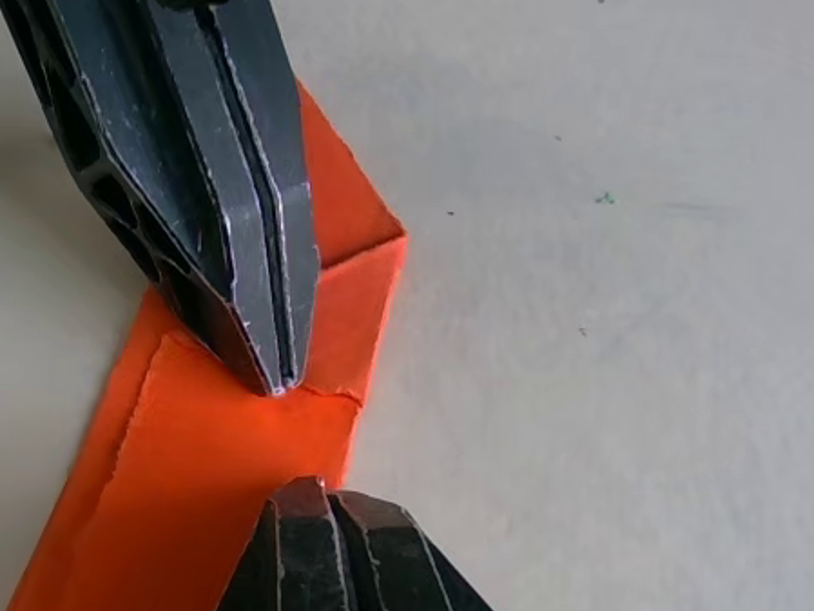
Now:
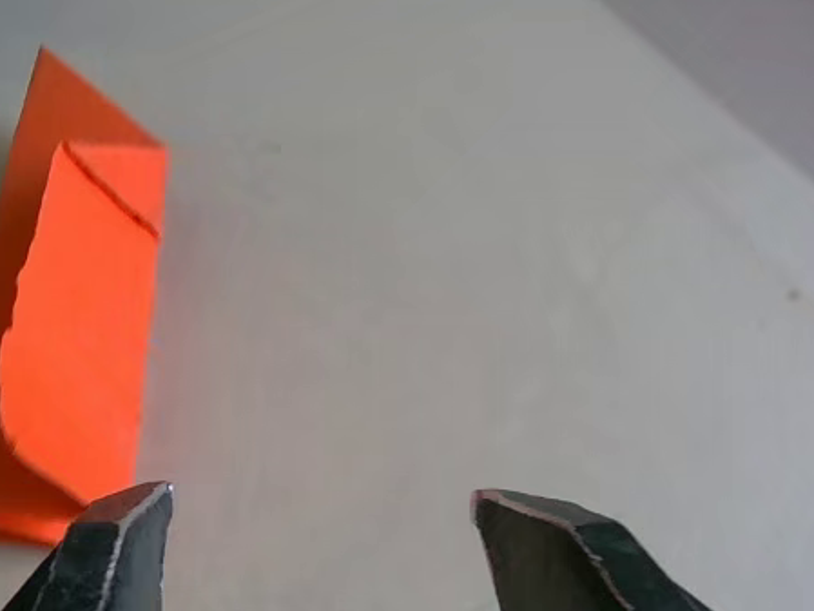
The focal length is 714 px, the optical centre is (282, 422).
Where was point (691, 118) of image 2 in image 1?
out of view
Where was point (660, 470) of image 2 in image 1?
out of view
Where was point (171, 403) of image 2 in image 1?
hidden
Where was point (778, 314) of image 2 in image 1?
out of view
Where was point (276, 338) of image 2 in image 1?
[569, 495]
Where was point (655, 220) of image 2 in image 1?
out of view
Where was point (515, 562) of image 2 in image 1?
on the gripper
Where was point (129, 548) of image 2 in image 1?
on the gripper
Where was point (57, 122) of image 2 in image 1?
moved
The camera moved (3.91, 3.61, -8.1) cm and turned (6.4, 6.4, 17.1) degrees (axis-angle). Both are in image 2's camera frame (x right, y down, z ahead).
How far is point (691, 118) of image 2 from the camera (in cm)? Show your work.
Match in image 1: out of view, so can't triangulate
Estimated depth: about 27.2 cm
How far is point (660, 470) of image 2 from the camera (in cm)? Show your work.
Match in image 1: out of view, so can't triangulate
Estimated depth: about 18.4 cm
